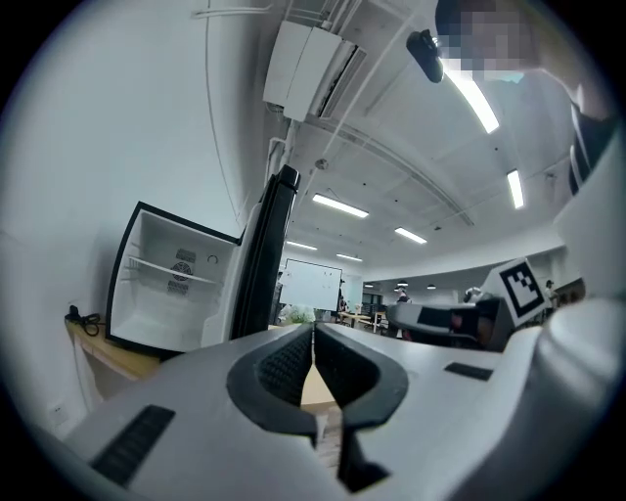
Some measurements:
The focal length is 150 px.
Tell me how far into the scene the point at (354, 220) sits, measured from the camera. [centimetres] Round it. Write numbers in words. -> Five hundred five centimetres.
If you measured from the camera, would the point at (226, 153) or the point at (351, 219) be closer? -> The point at (226, 153).
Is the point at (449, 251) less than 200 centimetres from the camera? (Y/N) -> N.
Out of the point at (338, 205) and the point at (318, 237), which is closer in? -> The point at (338, 205).
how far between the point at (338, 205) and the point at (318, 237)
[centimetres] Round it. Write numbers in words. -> Three hundred forty-five centimetres.
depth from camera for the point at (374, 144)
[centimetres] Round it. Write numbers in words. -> One hundred ninety-eight centimetres.
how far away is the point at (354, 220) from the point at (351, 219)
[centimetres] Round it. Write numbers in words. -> Twelve centimetres.
